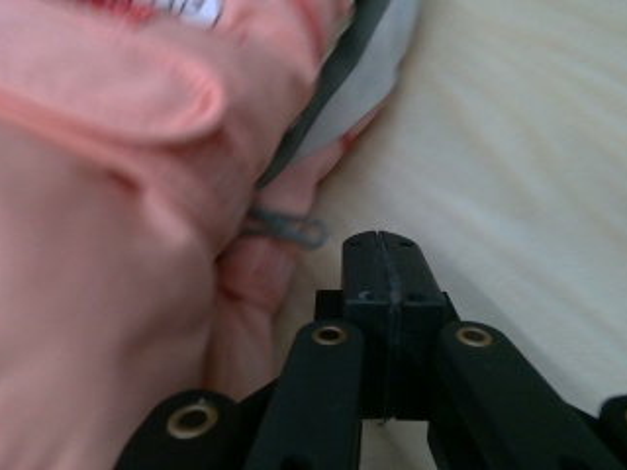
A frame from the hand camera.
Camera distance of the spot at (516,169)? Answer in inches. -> 5.2
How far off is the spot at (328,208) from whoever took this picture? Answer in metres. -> 0.141
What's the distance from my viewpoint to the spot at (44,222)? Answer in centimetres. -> 8.2
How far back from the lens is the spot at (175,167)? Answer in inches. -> 3.6
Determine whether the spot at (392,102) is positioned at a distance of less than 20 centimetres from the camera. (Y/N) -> Y.
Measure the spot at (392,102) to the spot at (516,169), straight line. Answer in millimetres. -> 49
